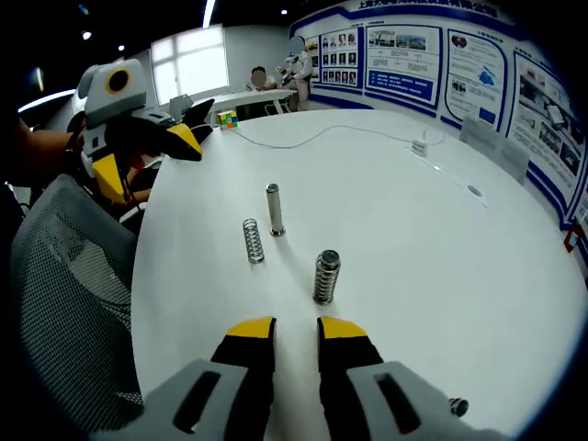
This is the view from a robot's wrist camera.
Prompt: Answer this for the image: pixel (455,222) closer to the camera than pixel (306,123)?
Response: Yep.

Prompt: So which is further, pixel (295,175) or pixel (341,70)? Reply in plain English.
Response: Between pixel (295,175) and pixel (341,70), the one lying at greater depth is pixel (341,70).

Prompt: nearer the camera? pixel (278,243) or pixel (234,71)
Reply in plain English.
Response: Of pixel (234,71) and pixel (278,243), the one nearer the lens is pixel (278,243).

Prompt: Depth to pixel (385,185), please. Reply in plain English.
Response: In this image, the depth of pixel (385,185) is roughly 277 mm.

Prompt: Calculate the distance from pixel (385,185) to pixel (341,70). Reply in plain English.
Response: The Euclidean distance from pixel (385,185) to pixel (341,70) measures 3284 mm.

